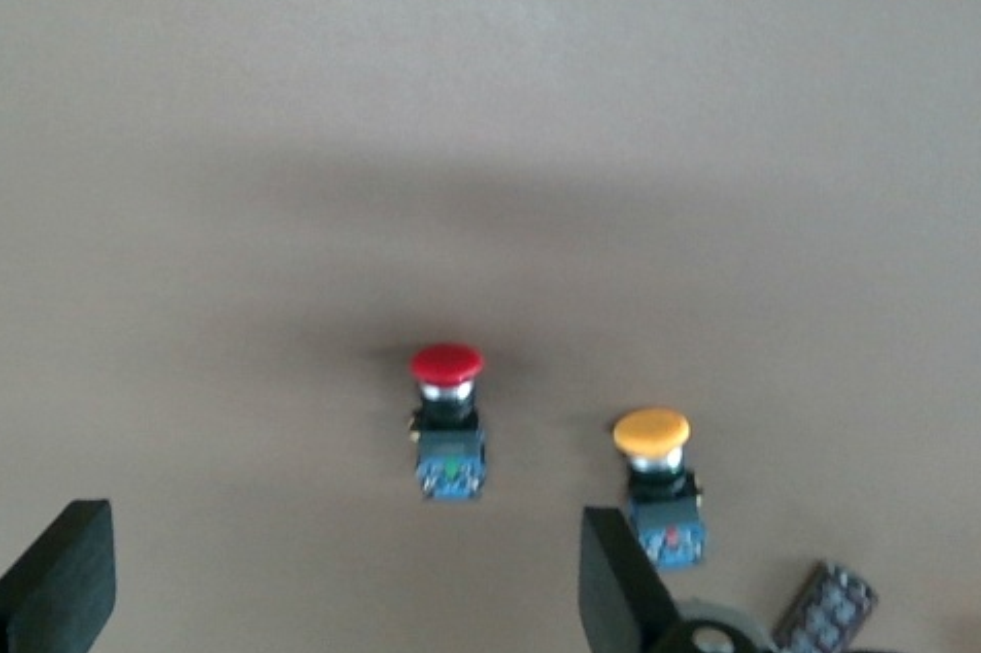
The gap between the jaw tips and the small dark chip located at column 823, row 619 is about 38.4 cm.
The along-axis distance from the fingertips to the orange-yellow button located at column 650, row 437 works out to 24.1 cm.
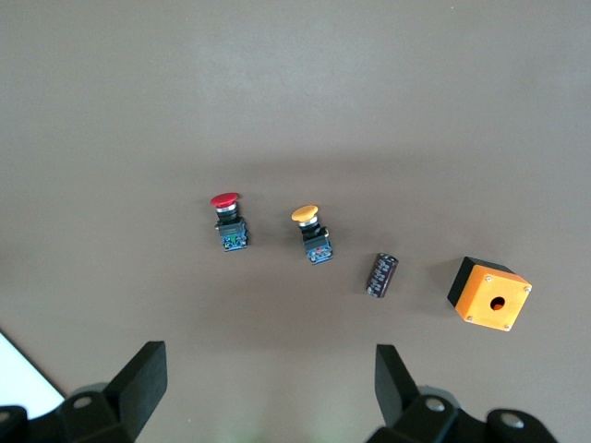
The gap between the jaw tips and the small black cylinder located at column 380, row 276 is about 38.6 cm.
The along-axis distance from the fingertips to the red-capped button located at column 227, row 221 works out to 34.5 cm.
